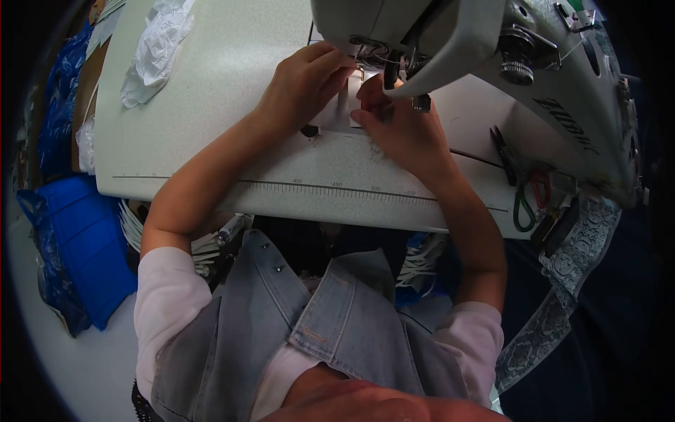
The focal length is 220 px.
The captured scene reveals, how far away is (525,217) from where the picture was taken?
282 mm

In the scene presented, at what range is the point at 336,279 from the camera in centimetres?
27.4

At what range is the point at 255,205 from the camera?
0.282m

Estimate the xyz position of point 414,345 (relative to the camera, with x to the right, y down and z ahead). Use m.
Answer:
(0.095, 0.164, 0.215)

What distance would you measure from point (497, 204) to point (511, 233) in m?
0.080

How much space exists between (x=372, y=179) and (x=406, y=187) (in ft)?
0.154

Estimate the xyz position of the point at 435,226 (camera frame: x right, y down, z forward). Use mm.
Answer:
(146, 22, 297)

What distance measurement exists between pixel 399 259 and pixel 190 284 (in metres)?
0.429

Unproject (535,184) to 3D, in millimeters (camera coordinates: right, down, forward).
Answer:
(354, -48, 259)

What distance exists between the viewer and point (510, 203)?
280 millimetres

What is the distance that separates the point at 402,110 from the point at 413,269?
80.2 centimetres

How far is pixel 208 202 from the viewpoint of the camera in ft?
0.722

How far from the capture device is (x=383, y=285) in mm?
449

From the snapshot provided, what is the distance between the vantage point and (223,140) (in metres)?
0.203

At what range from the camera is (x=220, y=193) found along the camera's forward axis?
22.9 cm

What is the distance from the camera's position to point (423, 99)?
12.3 centimetres

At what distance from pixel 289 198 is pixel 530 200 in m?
0.411
